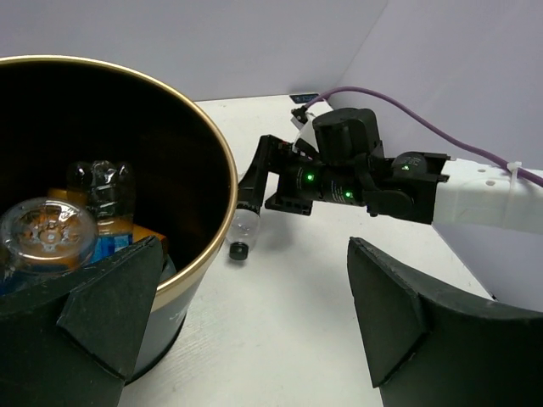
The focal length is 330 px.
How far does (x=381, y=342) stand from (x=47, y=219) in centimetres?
24.2

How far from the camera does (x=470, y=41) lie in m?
0.674

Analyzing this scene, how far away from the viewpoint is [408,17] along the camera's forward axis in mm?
756

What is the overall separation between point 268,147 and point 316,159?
69 mm

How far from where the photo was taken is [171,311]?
0.242 metres

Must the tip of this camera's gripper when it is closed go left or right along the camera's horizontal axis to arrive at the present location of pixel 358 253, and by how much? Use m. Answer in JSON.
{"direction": "right", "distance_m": 0.041}

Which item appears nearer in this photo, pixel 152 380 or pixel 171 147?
pixel 171 147

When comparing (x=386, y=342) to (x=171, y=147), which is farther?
(x=171, y=147)

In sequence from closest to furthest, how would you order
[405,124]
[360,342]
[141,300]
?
[141,300], [360,342], [405,124]

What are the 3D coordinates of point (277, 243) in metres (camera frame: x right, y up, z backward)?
(0.021, -0.065, -0.587)

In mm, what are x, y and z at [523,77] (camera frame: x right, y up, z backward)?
(488, 244, -623)

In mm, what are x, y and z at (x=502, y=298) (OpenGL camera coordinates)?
(536, -208, -743)

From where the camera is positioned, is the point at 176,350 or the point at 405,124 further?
the point at 405,124

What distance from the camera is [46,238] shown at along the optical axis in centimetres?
23.5

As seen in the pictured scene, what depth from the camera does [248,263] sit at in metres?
0.544

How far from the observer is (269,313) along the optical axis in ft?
1.663

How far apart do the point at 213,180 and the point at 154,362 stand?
240 millimetres

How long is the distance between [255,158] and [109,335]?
0.395 m

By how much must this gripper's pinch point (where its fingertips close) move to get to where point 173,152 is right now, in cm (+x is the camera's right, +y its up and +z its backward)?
(-8.6, 7.1, -18.4)

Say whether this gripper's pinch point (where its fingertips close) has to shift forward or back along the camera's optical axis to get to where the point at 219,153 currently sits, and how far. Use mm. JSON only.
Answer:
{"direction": "forward", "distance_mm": 136}

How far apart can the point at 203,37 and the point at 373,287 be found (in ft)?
2.026

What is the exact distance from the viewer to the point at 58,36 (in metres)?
0.479

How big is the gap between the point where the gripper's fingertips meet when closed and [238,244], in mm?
372

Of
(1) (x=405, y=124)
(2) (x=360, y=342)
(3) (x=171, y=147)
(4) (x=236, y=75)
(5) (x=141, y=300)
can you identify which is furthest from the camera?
(1) (x=405, y=124)

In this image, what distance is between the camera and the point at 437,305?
72 millimetres

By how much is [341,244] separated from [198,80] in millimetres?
438

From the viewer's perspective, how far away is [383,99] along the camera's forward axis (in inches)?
33.57
